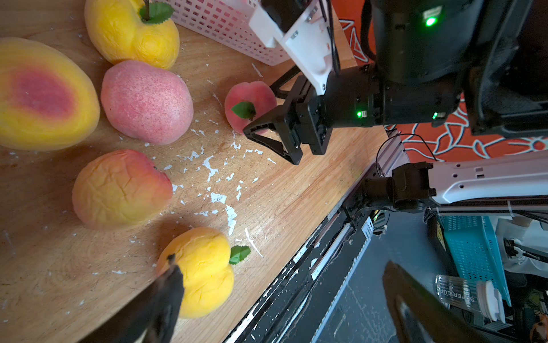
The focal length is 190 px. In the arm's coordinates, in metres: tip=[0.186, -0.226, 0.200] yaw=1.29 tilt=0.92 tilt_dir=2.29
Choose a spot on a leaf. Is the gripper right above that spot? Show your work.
Leaf: pixel (240, 251)
Spot straight below the gripper: (208, 249)
Error right in the image ≈ 0.041 m
Error up in the image ≈ -0.007 m
Image right, in the arm's axes = (cos(yaw), sin(yaw)) = (cos(1.29), sin(1.29)) = (0.277, 0.961)
Image up, in the arm's axes = (-sin(yaw), cos(yaw)) = (-0.961, 0.277)
Move = error right × image right + error up × image up = 0.041 × (0.277, 0.961) + (-0.007) × (-0.961, 0.277) = (0.018, 0.037) m
New position = tip + move = (0.186, -0.226) + (0.018, 0.037) = (0.204, -0.189) m
Distance to move = √(0.018² + 0.037²) = 0.041 m
Lined up (within 0.02 m)? 0.041 ≥ 0.02, so no
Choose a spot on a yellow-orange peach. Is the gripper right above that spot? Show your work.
Yellow-orange peach: pixel (122, 192)
Spot straight below the gripper: (208, 249)
Error right in the image ≈ -0.074 m
Error up in the image ≈ 0.046 m
Image right, in the arm's axes = (cos(yaw), sin(yaw)) = (cos(1.29), sin(1.29)) = (0.277, 0.961)
Image up, in the arm's axes = (-sin(yaw), cos(yaw)) = (-0.961, 0.277)
Move = error right × image right + error up × image up = -0.074 × (0.277, 0.961) + 0.046 × (-0.961, 0.277) = (-0.065, -0.058) m
New position = tip + move = (0.186, -0.226) + (-0.065, -0.058) = (0.121, -0.284) m
Distance to move = √((-0.065)² + (-0.058)²) = 0.087 m
Lined up (within 0.02 m)? 0.087 ≥ 0.02, so no
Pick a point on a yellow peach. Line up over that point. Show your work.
Yellow peach: pixel (50, 111)
Spot straight below the gripper: (208, 249)
Error right in the image ≈ -0.124 m
Error up in the image ≈ 0.098 m
Image right, in the arm's axes = (cos(yaw), sin(yaw)) = (cos(1.29), sin(1.29)) = (0.277, 0.961)
Image up, in the arm's axes = (-sin(yaw), cos(yaw)) = (-0.961, 0.277)
Move = error right × image right + error up × image up = -0.124 × (0.277, 0.961) + 0.098 × (-0.961, 0.277) = (-0.129, -0.092) m
New position = tip + move = (0.186, -0.226) + (-0.129, -0.092) = (0.057, -0.318) m
Distance to move = √((-0.129)² + (-0.092)²) = 0.158 m
Lined up before the move (within 0.02 m)? 0.158 ≥ 0.02, so no
